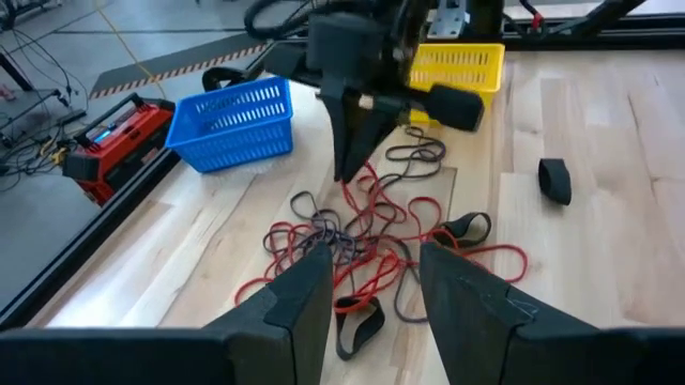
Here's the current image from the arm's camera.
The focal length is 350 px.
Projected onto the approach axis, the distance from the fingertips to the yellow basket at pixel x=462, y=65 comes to 0.407 metres.
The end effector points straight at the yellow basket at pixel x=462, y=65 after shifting 0.148 metres to the right and 0.061 metres up.
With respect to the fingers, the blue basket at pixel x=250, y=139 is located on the left.
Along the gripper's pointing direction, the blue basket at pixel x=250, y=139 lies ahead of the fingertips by 0.310 metres.
